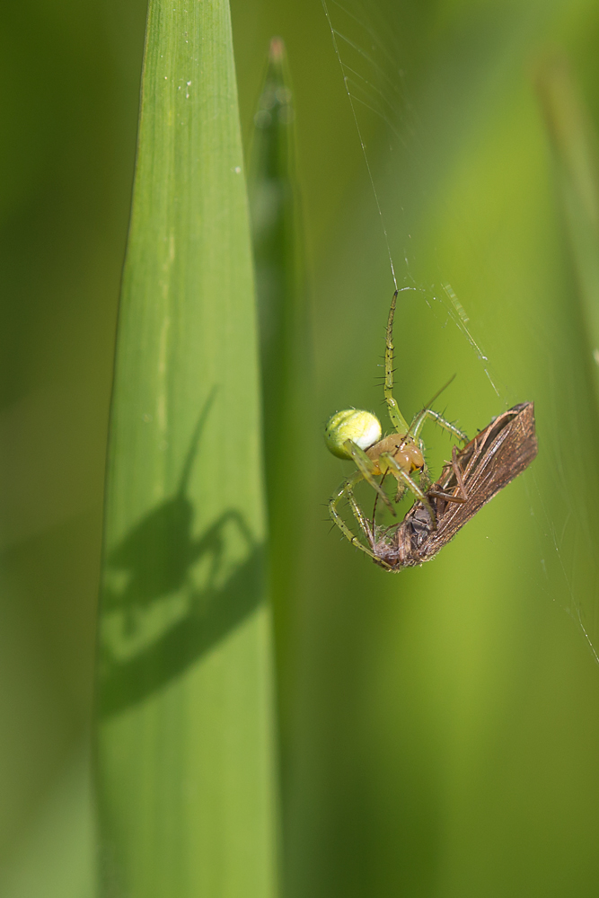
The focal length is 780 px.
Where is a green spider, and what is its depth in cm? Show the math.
Pixel: (382, 452)
Edge pixels: (365, 552), (396, 290)
Apparent span = √((396 − 365)² + (552 − 290)²) = 264 px
Actual span ≈ 1.3 cm
Depth = focal length × actual span / apparent span = 780 × 1.3 / 264 = 3.8 cm
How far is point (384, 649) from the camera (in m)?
0.038
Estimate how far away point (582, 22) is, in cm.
4.0
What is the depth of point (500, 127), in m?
0.039
